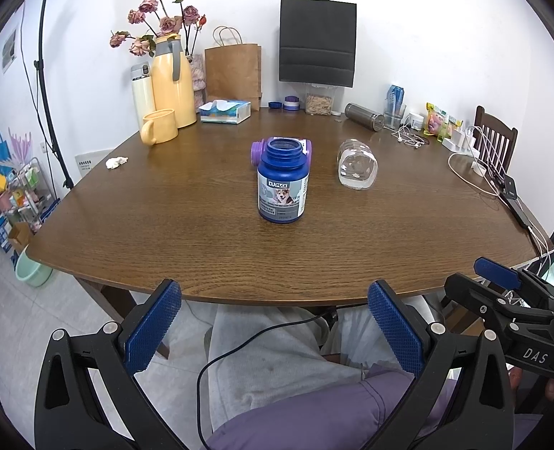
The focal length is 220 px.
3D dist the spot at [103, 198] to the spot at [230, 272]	31.0 cm
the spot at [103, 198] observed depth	32.6 cm
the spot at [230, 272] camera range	23.5 cm
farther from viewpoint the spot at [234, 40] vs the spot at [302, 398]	the spot at [234, 40]
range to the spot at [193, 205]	31.6 cm
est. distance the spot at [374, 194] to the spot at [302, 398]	32.9 cm
